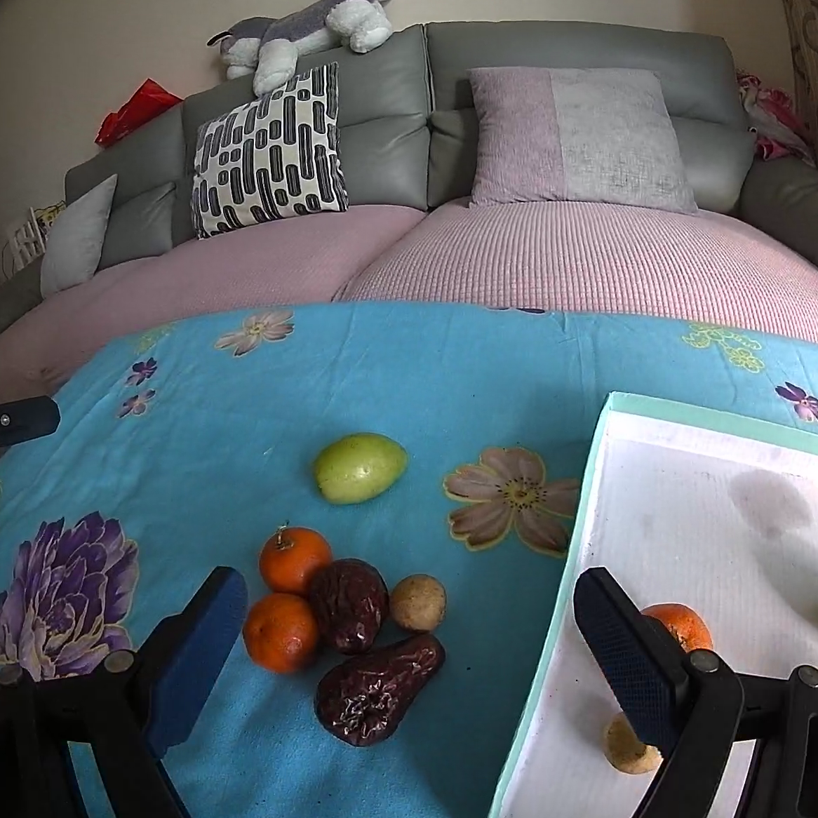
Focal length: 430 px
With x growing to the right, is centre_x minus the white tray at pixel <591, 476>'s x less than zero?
yes
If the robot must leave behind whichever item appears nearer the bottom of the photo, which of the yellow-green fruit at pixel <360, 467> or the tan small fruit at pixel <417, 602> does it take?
the yellow-green fruit
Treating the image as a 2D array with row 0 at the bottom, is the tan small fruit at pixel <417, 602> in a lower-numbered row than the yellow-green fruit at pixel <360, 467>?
yes
